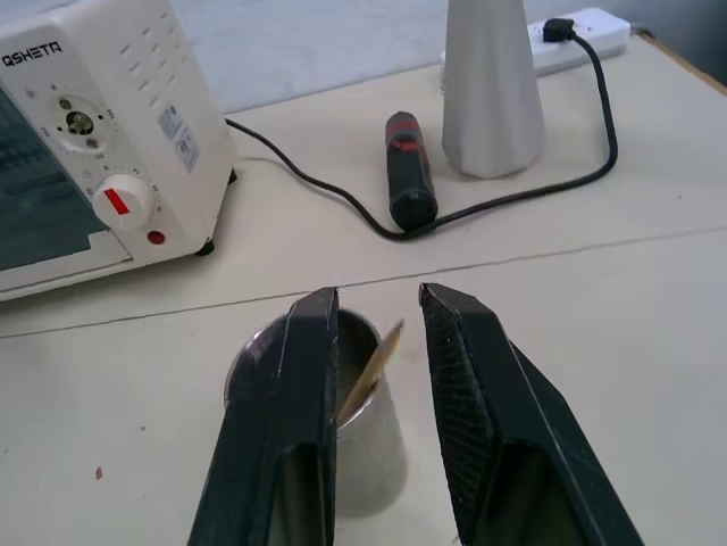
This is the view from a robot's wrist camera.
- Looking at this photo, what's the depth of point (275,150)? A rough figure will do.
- Around 19 inches.
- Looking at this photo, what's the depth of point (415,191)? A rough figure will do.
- Around 13 inches.
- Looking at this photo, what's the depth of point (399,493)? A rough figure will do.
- Around 8 inches.
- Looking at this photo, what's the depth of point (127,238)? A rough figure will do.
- Around 14 inches.
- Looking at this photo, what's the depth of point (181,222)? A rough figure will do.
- Around 13 inches.
